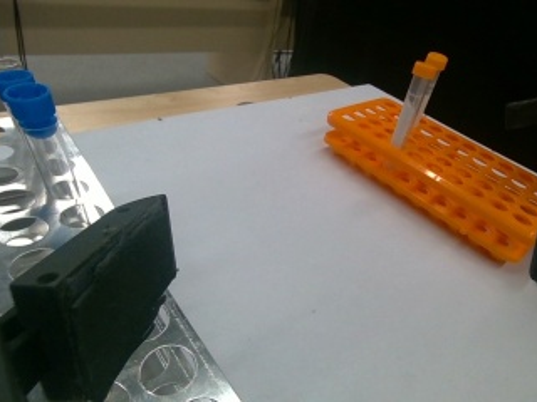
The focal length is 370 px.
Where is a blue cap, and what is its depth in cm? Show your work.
Location: (27, 96)
Endpoints: (24, 82), (39, 137)
Apparent span = sqrt((39 - 24)^2 + (137 - 82)^2) = 57 px
Actual span: about 2.4 cm
Distance from the camera = focal length * actual span / apparent span = 370 * 2.4 / 57 = 15.6 cm
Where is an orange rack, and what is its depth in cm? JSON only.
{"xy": [470, 188], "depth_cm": 34.5}
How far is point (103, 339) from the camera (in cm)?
6.3
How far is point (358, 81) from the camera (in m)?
1.476
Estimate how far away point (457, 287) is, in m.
0.305
